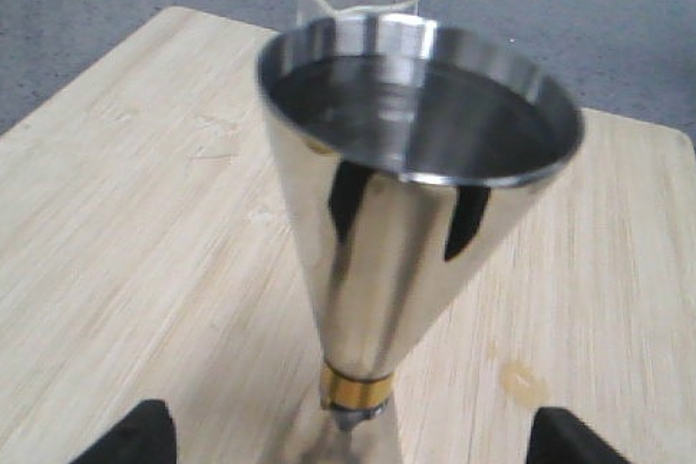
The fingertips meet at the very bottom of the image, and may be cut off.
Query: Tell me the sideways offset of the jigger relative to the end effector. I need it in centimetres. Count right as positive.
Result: 1.0
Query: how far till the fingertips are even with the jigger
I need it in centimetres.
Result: 1.2
